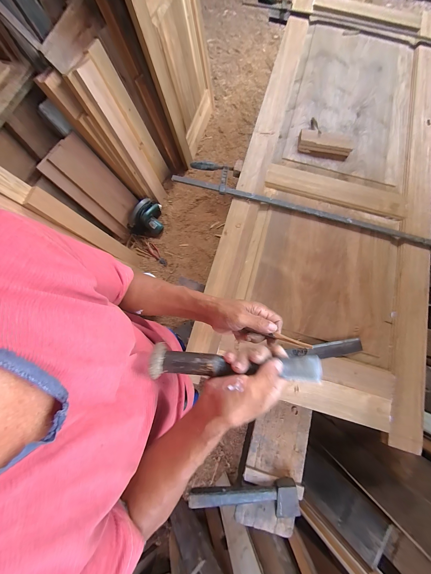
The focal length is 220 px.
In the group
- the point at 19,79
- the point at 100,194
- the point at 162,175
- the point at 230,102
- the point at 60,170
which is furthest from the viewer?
the point at 230,102

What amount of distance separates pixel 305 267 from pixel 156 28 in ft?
4.665

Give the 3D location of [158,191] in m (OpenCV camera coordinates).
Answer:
(-0.410, -0.681, 1.553)

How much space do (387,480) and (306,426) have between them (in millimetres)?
343

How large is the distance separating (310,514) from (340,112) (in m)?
1.744

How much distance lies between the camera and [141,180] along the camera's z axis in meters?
1.467

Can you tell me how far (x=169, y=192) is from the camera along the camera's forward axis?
5.462ft

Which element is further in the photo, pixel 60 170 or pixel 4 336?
pixel 60 170

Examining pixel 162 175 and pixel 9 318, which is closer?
pixel 9 318

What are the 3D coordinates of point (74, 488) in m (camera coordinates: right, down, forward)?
(-0.126, 0.180, 0.194)

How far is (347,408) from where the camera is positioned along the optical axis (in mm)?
706

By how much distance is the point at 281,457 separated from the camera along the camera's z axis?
28.75 inches

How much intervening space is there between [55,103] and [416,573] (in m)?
2.250

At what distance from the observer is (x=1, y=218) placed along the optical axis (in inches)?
7.83

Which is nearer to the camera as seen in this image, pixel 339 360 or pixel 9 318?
pixel 9 318

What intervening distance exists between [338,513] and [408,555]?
0.645ft

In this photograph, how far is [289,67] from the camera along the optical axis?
1.093 m

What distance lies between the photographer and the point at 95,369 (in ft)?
0.776

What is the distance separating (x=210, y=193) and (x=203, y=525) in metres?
2.001

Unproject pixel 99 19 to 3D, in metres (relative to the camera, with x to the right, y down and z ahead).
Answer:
(-0.541, -1.248, 1.013)

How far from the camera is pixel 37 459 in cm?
17.5

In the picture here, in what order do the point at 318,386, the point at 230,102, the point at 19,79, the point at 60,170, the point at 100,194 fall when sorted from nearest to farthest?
the point at 318,386 → the point at 19,79 → the point at 60,170 → the point at 100,194 → the point at 230,102

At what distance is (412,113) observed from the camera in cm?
105.1
